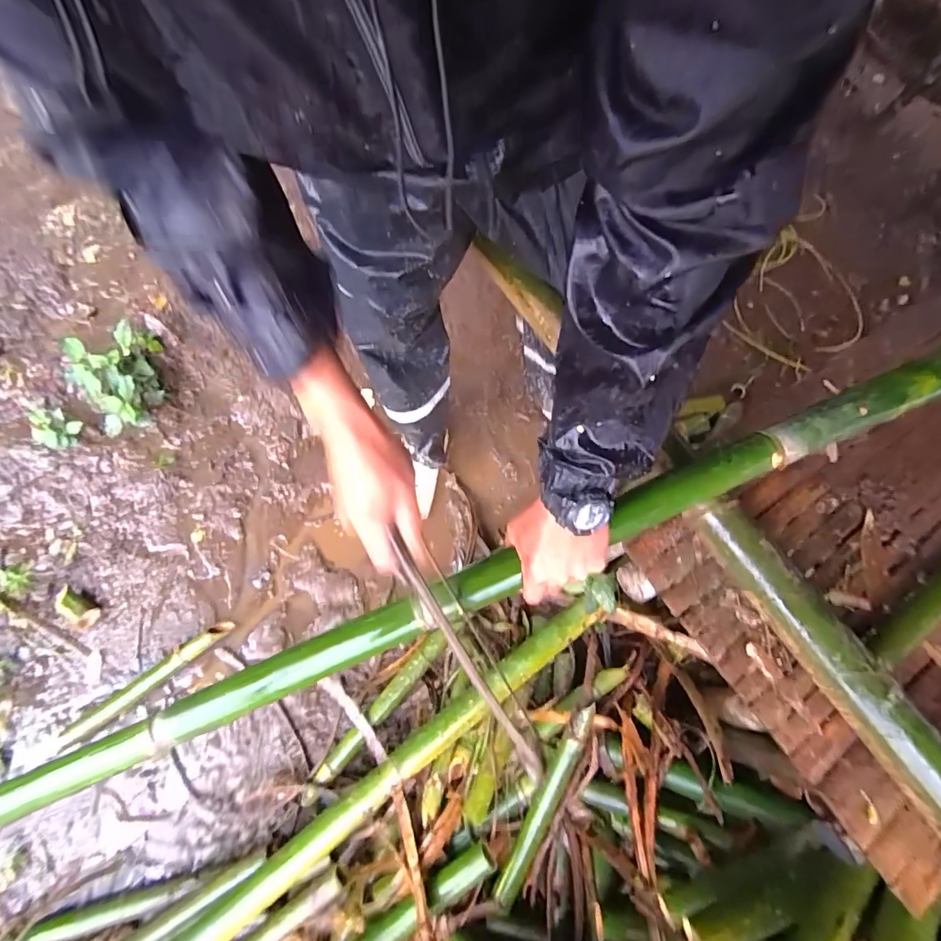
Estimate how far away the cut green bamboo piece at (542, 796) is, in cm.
82.1
